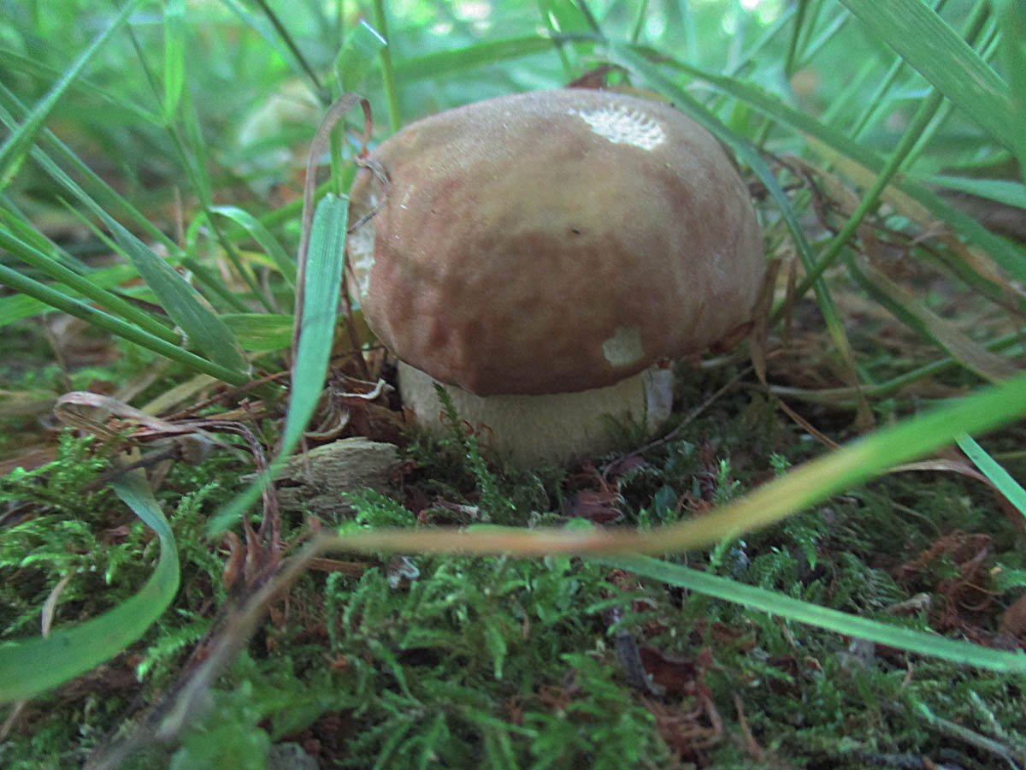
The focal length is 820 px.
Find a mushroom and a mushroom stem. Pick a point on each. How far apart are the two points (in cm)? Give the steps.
Mushroom: pixel (550, 262), depth ≈ 15.1 cm
Mushroom stem: pixel (547, 415), depth ≈ 18.5 cm
Gap across the image ≈ 2.9 cm
Depth gap = 18.5 − 15.1 = 3.4 cm
Straight-line distance = √(gap across the image² + depth gap²) = √(2.9² + 3.4²) = 4.5 cm
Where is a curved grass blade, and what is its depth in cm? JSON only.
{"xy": [306, 347], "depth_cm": 12.4}
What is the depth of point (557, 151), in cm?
15.8
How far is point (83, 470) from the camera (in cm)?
16.5
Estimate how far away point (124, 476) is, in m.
0.165
